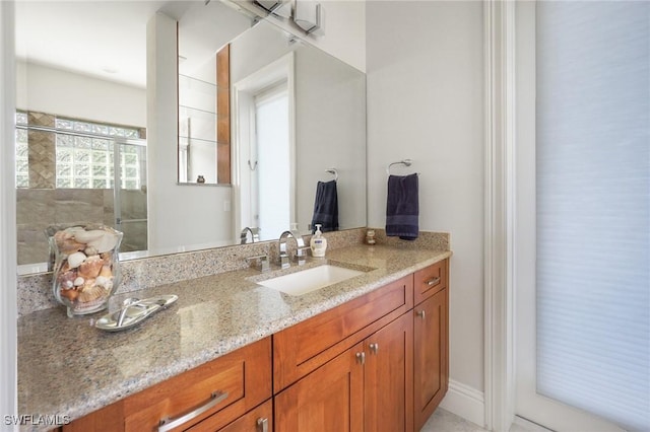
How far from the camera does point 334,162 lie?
181 centimetres

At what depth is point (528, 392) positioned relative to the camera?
4.80ft

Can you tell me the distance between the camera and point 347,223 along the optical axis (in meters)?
1.85

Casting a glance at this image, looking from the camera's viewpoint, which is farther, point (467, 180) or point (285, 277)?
point (467, 180)

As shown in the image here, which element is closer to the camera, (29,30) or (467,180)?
(29,30)

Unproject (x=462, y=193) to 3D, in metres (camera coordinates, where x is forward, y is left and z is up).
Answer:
(1.53, -0.75, 0.12)

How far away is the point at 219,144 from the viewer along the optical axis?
1.25 metres

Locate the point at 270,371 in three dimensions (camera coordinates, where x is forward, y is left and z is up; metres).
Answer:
(0.69, 0.13, -0.38)

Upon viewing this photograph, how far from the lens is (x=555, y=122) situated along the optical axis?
1.36 m

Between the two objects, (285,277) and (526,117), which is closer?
(285,277)

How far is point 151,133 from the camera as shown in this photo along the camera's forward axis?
1.01 metres

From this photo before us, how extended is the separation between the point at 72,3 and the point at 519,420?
2555 millimetres

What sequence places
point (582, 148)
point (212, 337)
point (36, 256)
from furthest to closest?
point (582, 148) → point (36, 256) → point (212, 337)

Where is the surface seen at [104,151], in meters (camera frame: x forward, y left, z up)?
(0.91, 0.71, 0.21)

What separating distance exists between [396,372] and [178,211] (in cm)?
107

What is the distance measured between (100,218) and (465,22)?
190cm

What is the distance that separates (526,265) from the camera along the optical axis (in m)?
1.44

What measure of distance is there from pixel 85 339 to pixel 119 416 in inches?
8.5

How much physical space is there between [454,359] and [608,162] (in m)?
1.21

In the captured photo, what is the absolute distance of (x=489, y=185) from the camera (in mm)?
1426

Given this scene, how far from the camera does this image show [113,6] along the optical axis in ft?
3.04

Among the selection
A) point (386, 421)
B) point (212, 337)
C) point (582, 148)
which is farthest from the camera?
point (582, 148)

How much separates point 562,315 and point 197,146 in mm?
1855
